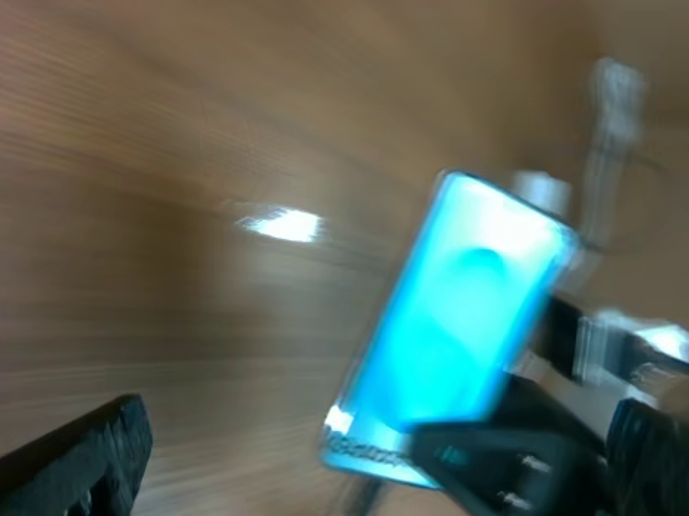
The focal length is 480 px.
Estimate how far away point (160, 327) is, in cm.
22.9
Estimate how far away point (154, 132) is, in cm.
20.7
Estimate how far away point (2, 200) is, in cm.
16.9
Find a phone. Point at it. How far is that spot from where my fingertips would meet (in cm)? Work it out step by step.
Where the fingertips would meet: pixel (381, 421), depth ≈ 9.5 cm
Phone: pixel (494, 247), depth ≈ 20.8 cm
Ahead = object depth - fingertip depth = 20.8 - 9.5 = 11.3 cm
Right of the fingertips ≈ 4.8 cm
Down from the fingertips ≈ -3.7 cm
Distance = √(ahead² + right² + down²) = √(11.3² + 4.8² + (-3.7)²) = 12.8 cm
